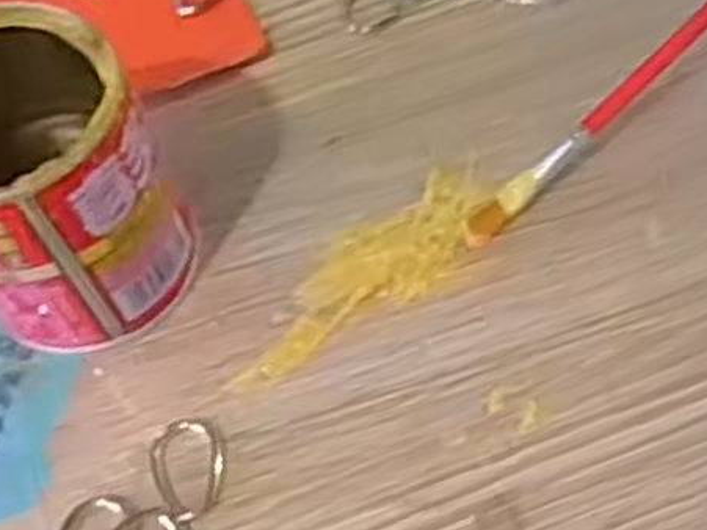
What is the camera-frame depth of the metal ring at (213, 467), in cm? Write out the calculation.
Edge pixels: (187, 418), (187, 520)
Real span across the line of sight ≈ 2.7 cm
Span in the image = 520 - 418 = 102 px
Focal length ≈ 1110 px
Depth = focal length × real span / span in the image = 1110 × 2.7 / 102 = 29.4 cm
